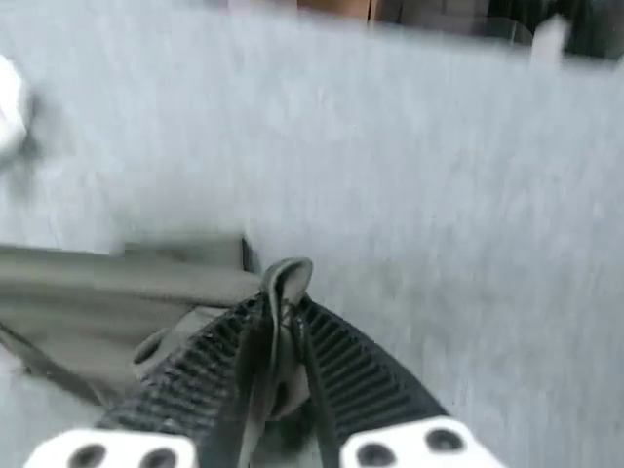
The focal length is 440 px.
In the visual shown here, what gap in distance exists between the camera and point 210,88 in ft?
1.337

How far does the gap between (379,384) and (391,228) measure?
0.265m

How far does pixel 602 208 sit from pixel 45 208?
1.515ft

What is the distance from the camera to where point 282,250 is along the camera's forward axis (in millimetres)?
360

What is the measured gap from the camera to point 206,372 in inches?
3.74

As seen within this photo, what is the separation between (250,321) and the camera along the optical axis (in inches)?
4.49

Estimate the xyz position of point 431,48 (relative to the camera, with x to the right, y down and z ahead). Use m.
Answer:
(0.108, -0.156, 0.383)

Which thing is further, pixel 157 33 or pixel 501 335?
pixel 157 33

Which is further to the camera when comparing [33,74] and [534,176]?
[33,74]

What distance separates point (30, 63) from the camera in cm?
44.3

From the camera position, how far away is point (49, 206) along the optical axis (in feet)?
1.319

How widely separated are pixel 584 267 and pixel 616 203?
2.21 inches

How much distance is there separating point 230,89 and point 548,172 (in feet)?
0.905

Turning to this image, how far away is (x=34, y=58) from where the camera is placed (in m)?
0.444

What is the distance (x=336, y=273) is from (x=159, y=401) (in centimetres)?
26.7

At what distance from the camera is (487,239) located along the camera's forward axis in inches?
13.30

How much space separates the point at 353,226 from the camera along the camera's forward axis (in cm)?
35.7

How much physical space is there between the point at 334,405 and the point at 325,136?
0.313 m

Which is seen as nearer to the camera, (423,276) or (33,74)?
(423,276)

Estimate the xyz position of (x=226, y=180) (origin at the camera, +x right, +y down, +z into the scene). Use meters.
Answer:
(-0.069, -0.042, 0.384)

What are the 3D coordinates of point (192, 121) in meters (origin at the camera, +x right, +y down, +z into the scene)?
(-0.103, -0.098, 0.403)
